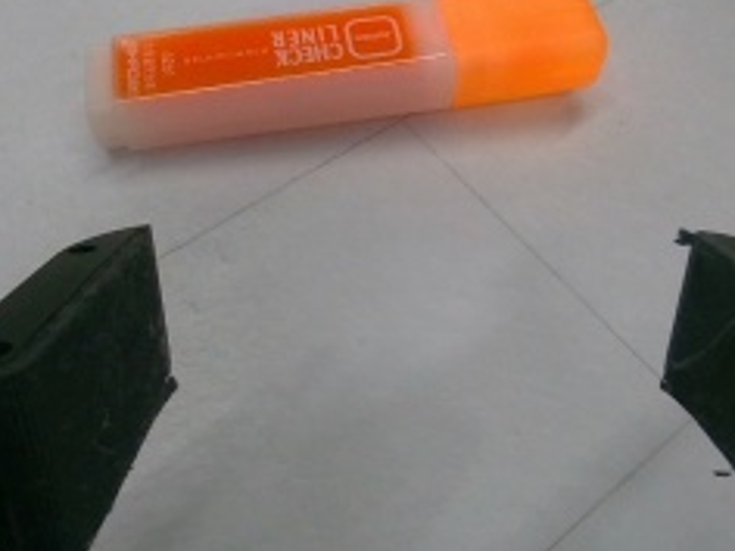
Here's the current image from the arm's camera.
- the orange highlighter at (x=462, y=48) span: 11.3 cm
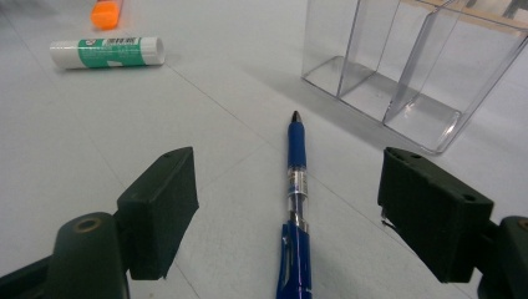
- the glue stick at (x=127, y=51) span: 10.0 cm
